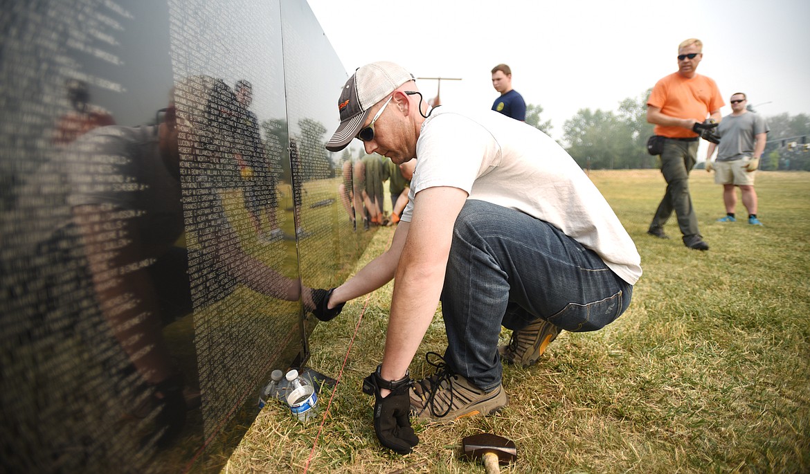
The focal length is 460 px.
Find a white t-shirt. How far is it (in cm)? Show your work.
Location: (520, 179)
Opposite edges: (423, 126), (640, 257)
Apparent span = √((640 − 423)² + (257 − 126)²) = 253 px
Physical span ≈ 68.7 cm
Distance from the camera = focal length × physical span ÷ apparent span = 460 × 68.7 ÷ 253 = 124.9 cm
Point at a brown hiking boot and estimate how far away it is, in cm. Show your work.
Location: (452, 396)
Opposite edges: (409, 392), (506, 402)
Apparent span = √((506 − 409)² + (402 − 392)²) = 98 px
Physical span ≈ 28.1 cm
Distance from the camera = focal length × physical span ÷ apparent span = 460 × 28.1 ÷ 98 = 131.9 cm
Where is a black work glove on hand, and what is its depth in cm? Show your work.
Location: (392, 413)
Opposite edges: (376, 371), (404, 454)
Apparent span = √((404 − 376)² + (454 − 371)²) = 88 px
Physical span ≈ 22.1 cm
Distance from the camera = focal length × physical span ÷ apparent span = 460 × 22.1 ÷ 88 = 115.5 cm
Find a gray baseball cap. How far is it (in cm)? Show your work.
Location: (365, 98)
Opposite edges: (327, 148), (392, 62)
Apparent span = √((392 − 327)² + (148 − 62)²) = 108 px
Physical span ≈ 29.5 cm
Distance from the camera = focal length × physical span ÷ apparent span = 460 × 29.5 ÷ 108 = 125.6 cm
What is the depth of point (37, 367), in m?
0.674
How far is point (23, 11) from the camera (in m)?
0.657
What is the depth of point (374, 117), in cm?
125.6
